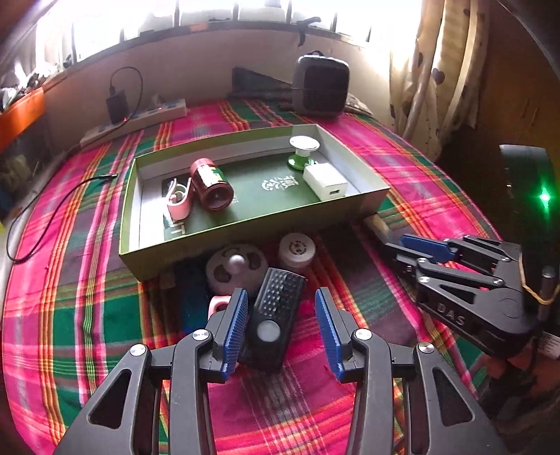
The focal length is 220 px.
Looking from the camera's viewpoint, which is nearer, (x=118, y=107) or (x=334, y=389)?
(x=334, y=389)

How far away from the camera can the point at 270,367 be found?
10.6cm

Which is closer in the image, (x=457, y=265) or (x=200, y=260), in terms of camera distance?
(x=200, y=260)

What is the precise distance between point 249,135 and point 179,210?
0.132 meters

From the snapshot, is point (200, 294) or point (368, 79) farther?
point (368, 79)

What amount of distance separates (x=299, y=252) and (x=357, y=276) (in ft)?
0.185

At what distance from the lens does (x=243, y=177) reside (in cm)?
23.2

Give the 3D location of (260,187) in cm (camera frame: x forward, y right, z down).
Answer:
(22.2, -2.0, -5.3)

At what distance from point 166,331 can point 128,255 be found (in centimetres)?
5.8

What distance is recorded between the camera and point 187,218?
0.187 m

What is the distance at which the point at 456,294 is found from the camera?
0.296ft

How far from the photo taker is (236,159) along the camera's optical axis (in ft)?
0.827

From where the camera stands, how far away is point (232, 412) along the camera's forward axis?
0.098 meters

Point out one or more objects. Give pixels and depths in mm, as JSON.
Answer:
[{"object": "black remote", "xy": [276, 307], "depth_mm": 123}, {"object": "brown bottle", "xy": [211, 183], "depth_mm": 173}]

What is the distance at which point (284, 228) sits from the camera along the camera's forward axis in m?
0.167

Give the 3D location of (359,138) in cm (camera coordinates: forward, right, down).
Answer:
(34.8, 14.7, -18.4)

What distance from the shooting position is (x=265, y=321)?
0.118 meters

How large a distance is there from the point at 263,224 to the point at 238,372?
0.103 meters
